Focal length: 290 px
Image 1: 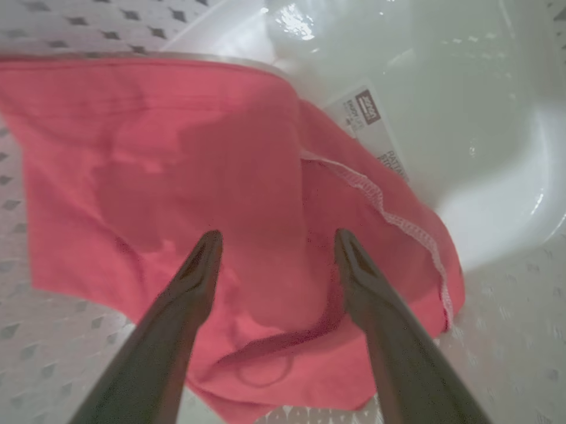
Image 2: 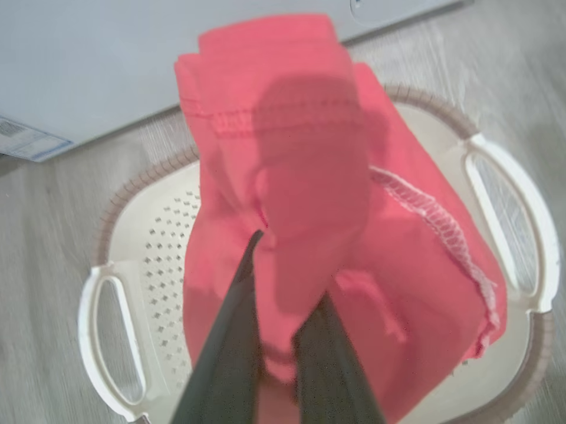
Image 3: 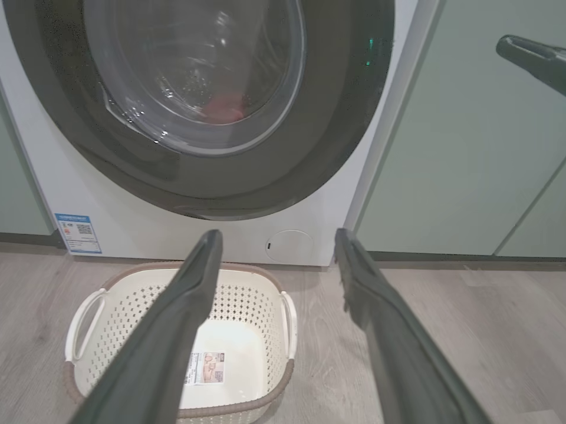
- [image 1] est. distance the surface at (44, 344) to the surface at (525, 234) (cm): 30.0
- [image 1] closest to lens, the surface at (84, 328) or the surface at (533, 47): surface at (533, 47)
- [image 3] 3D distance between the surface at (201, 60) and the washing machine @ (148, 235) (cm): 39.1
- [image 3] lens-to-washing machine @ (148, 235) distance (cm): 64.8
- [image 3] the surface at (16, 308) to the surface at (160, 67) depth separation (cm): 13.4
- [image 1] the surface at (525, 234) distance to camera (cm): 18.1
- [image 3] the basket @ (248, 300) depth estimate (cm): 57.6
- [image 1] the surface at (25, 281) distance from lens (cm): 16.2
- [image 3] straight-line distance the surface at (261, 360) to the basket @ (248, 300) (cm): 11.3
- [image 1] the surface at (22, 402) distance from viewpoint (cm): 14.9
